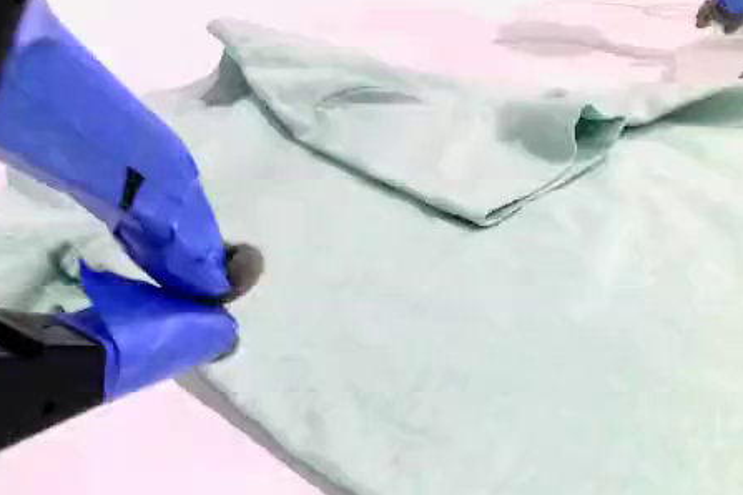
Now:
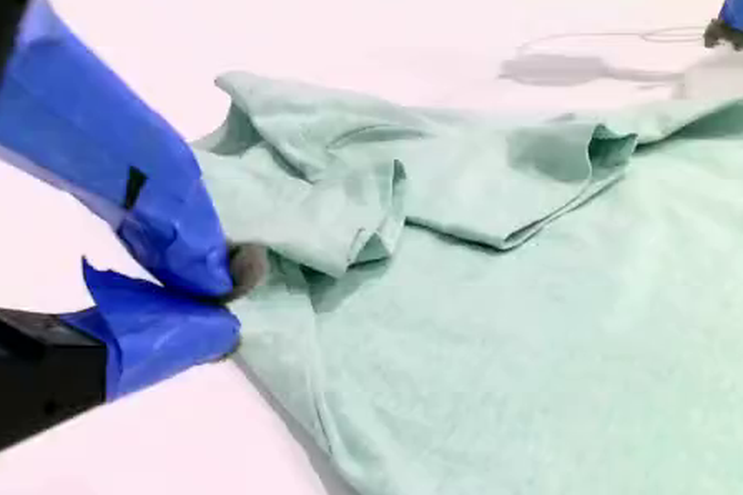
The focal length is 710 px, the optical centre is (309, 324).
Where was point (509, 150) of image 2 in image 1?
[498, 124]
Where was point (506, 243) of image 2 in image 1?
[486, 219]
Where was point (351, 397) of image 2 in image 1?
[319, 367]
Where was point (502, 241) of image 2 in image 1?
[483, 217]
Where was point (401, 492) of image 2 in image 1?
[359, 462]
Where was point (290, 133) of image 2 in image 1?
[280, 88]
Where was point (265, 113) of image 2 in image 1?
[256, 65]
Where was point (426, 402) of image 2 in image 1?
[391, 376]
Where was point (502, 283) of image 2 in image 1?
[478, 260]
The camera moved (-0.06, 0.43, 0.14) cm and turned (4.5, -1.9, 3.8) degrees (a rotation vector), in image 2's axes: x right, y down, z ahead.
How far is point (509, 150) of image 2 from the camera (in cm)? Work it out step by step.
In image 1: (498, 124)
Lens distortion: too large to triangulate
Depth ≈ 20.8 cm
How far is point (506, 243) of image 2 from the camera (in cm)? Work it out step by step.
In image 1: (486, 219)
Lens distortion: too large to triangulate
Depth ≈ 18.0 cm
